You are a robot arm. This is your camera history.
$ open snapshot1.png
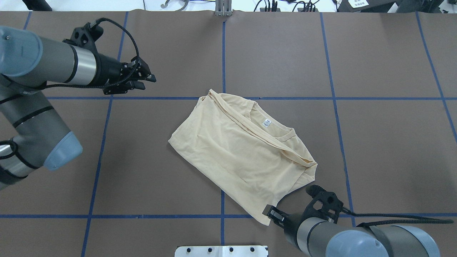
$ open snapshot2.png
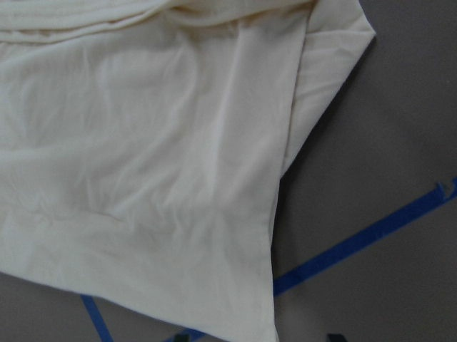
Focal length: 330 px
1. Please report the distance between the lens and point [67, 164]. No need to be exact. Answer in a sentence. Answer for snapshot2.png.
Relative to the camera, point [67, 164] sits at a depth of 11 inches.
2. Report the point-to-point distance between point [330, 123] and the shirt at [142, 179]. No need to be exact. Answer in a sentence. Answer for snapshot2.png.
Measured in 3D, the distance from point [330, 123] to the shirt at [142, 179] is 6 inches.
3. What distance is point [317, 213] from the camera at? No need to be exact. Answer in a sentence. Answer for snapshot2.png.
The camera depth at point [317, 213] is 9 inches.
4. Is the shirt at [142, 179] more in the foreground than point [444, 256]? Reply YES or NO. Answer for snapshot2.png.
NO
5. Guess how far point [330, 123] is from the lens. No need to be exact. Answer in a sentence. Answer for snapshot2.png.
Along the camera's viewing axis, point [330, 123] is 9 inches out.
